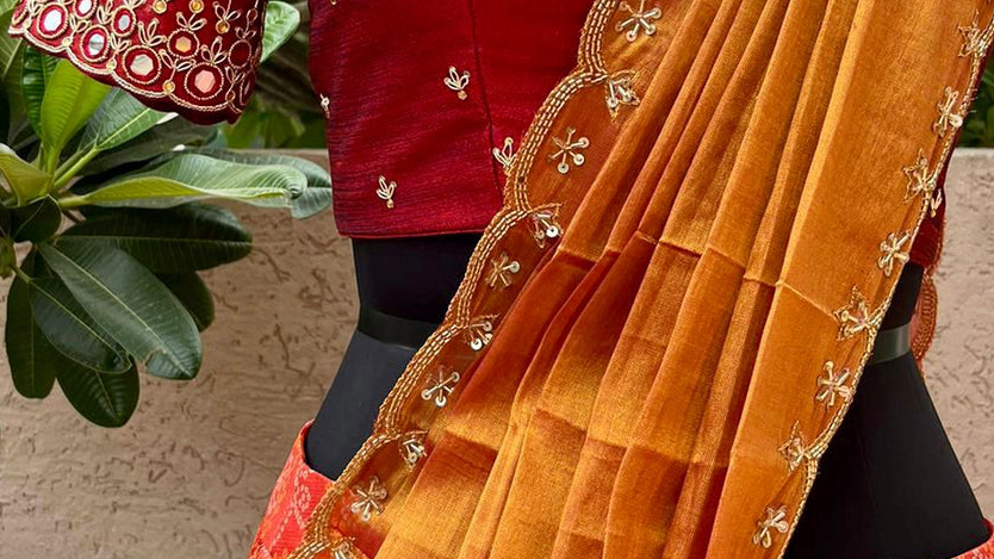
What distance separates the green leaf at (204, 182) from the camera in inches? Answer: Somewhere near 56.3 in.
How far is it from point (409, 72) over to the green leaf at (204, 182) in inches? Answer: Looks like 15.8 in.
Which is the far one, point (76, 31) or point (991, 299)? Answer: I'd go with point (991, 299).
